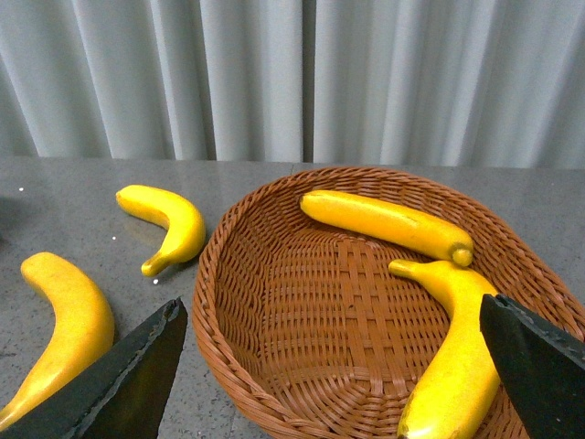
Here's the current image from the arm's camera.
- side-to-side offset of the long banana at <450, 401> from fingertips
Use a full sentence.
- The TCP must translate sideways to align with the long banana at <450, 401>, by 3in to the right.
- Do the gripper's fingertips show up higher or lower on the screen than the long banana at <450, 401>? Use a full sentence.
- The gripper's fingertips are higher in the picture.
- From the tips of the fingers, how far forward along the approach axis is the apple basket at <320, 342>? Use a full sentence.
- Along where the gripper points, the separation between its tips and the apple basket is 5in.
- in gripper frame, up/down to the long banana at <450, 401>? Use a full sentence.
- In the tool frame, the up-or-down offset from the tool line to the long banana at <450, 401> is 4in down.
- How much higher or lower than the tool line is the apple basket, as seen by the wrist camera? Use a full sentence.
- Measured in the wrist cam image, the apple basket's vertical distance from the end effector's aim line is 6in down.
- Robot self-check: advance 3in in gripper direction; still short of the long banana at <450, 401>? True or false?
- false
